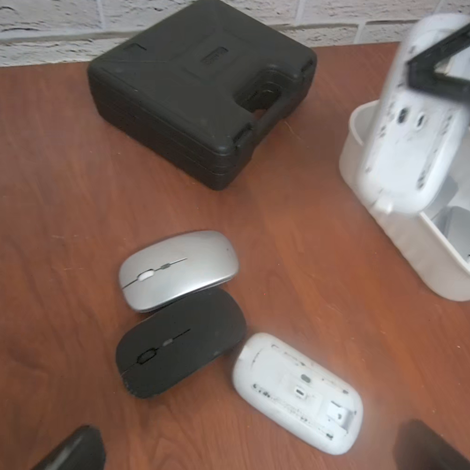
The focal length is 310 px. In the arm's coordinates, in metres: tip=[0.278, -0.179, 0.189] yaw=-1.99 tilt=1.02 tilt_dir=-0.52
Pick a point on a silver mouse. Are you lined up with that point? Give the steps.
Silver mouse: at (190, 262)
Going straight down, the gripper lands at: (218, 447)
Error right in the picture ≈ -0.035 m
Error up in the picture ≈ 0.138 m
Picture right, in the arm's axes = (cos(yaw), sin(yaw)) = (cos(-1.99), sin(-1.99)) = (-0.407, -0.913)
Picture up, in the arm's axes = (-sin(yaw), cos(yaw)) = (0.913, -0.407)
Move = error right · picture right + error up · picture up = -0.035 · (-0.407, -0.913) + 0.138 · (0.913, -0.407) = (0.140, -0.024) m
Target = tip + move = (0.278, -0.179) + (0.140, -0.024) = (0.418, -0.203) m
Length of the move = √(0.140² + (-0.024)²) = 0.142 m
Lined up (within 0.02 m)? 0.142 ≥ 0.02, so no
